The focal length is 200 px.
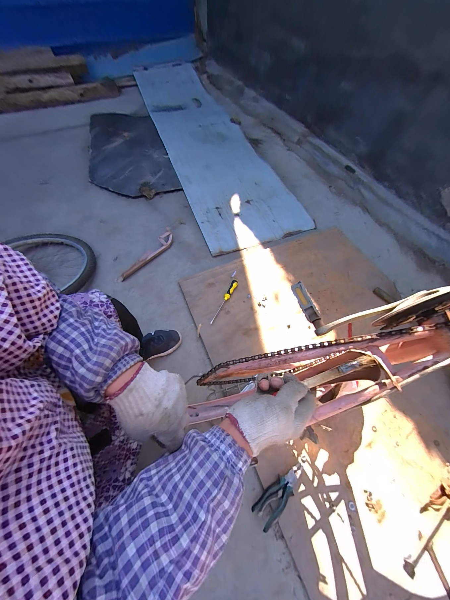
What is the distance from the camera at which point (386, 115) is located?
114.9cm

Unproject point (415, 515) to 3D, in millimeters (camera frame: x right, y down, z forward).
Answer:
(566, 640, 580)

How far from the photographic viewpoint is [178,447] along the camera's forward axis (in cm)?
28.0

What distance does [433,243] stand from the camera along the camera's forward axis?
1.07m

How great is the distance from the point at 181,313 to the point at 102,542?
717 millimetres

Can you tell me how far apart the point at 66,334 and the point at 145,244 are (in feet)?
2.86

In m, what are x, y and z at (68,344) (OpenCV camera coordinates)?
(-0.205, 0.058, 0.256)

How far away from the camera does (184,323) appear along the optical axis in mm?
865

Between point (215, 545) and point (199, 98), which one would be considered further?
point (199, 98)

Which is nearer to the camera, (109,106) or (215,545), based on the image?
(215,545)

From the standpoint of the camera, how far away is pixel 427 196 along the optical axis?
1.12 metres

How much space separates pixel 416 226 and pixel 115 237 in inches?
67.04

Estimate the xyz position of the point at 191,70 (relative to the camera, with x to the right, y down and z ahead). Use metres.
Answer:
(-0.276, -1.886, 1.607)

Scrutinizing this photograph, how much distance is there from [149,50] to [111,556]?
2529 mm

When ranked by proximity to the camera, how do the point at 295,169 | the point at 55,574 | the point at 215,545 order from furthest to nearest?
the point at 295,169
the point at 215,545
the point at 55,574

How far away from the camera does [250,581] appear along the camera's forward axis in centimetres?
52.4

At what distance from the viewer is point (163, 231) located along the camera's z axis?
1039 millimetres

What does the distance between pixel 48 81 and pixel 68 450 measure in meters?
2.53

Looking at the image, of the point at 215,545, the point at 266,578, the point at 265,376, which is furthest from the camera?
the point at 266,578

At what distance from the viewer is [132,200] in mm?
1201

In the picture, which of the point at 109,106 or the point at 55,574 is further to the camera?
the point at 109,106

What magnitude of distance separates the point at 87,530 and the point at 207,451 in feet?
0.40

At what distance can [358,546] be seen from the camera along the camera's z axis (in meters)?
0.55
